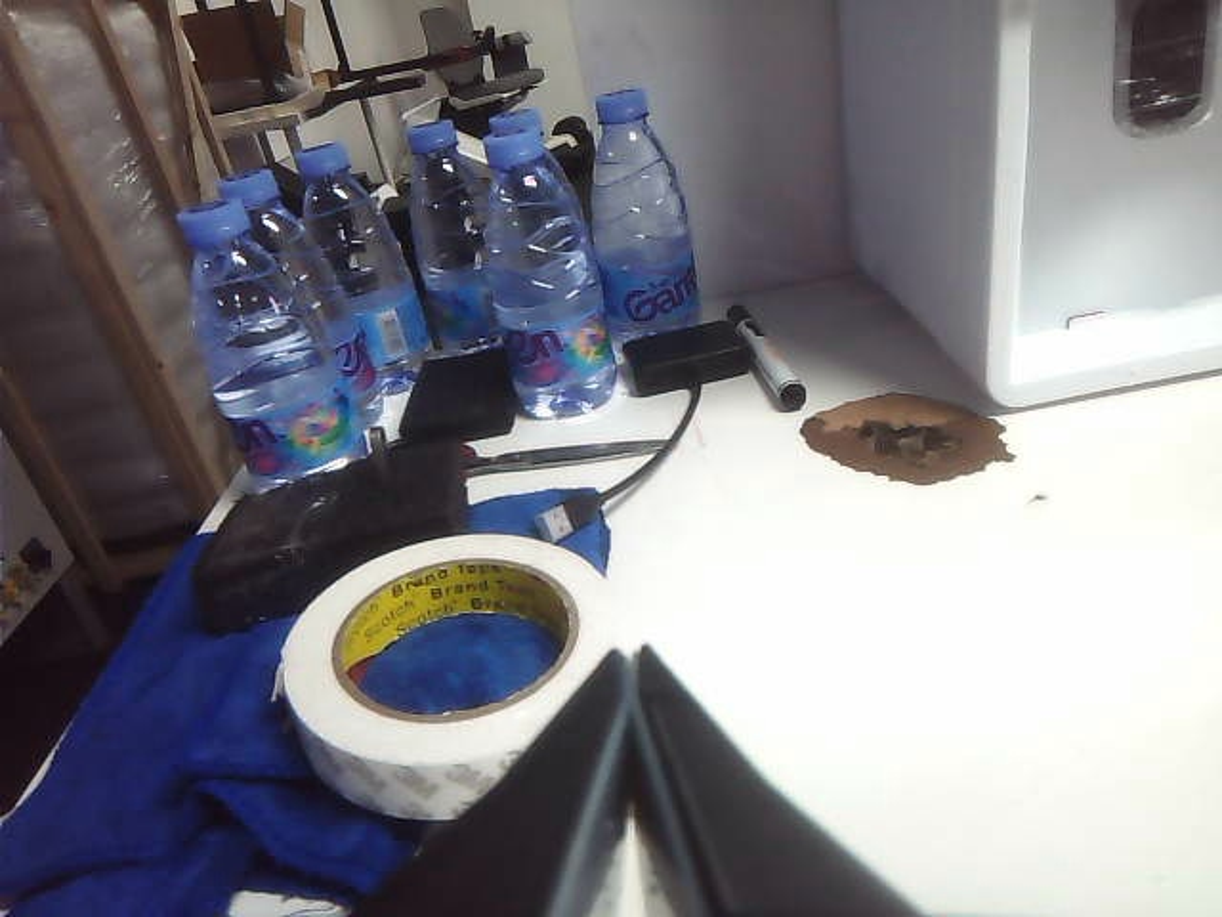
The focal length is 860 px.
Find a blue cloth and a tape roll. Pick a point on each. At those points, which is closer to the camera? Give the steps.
Blue cloth: pixel (180, 797), depth: about 29.9 cm
Tape roll: pixel (409, 765), depth: about 25.3 cm
Comparison: 25.3 < 29.9
Closer: tape roll
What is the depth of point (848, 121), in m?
0.591
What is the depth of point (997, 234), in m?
0.394
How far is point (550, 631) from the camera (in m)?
0.319
